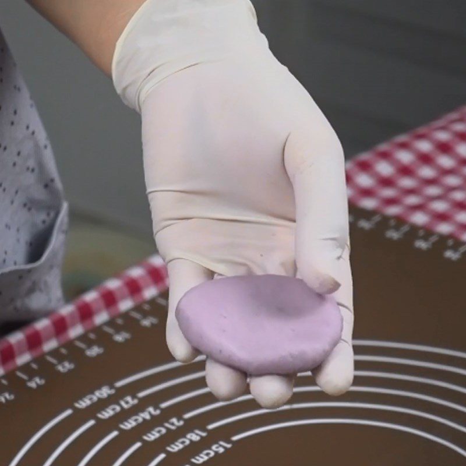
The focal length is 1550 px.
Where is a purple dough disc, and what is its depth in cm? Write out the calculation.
Position in the image: (260, 322)
Endpoints: (175, 314), (341, 332)
Span in pixels = √((341 − 175)² + (332 − 314)²) = 167 px
True span ≈ 8.0 cm
Distance = focal length × true span ÷ span in pixels = 1550 × 8.0 ÷ 167 = 74.3 cm
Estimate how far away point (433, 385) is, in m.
0.947
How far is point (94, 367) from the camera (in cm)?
96.5
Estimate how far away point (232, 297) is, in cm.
75.9
